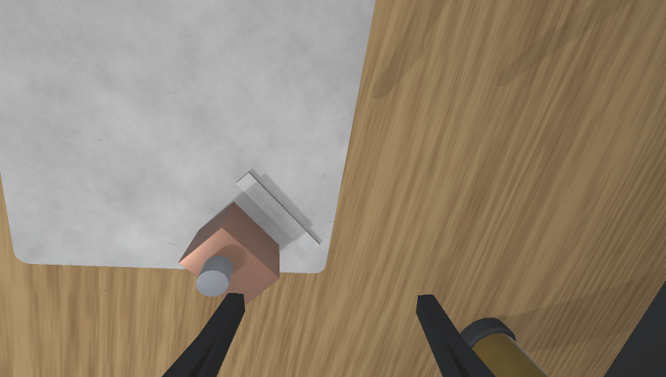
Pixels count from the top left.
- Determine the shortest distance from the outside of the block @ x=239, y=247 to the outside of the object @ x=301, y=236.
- ~1.6 cm
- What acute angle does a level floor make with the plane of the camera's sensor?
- ~21°
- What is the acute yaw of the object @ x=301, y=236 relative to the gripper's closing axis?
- ~51°
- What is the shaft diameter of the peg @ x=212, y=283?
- ~2.3 cm
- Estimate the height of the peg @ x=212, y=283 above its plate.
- ~2.0 cm
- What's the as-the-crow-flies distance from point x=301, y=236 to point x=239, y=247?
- ~8.0 cm
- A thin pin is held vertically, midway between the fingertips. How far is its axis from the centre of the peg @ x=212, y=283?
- ~8.6 cm
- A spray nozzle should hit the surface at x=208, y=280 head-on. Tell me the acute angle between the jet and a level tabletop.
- ~90°
